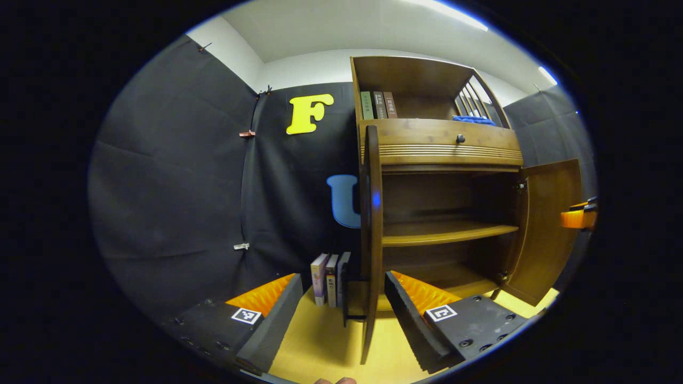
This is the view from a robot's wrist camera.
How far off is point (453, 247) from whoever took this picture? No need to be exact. 69 centimeters.
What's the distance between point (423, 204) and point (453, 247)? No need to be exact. 32 centimeters.
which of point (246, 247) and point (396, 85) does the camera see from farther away Point (246, 247).
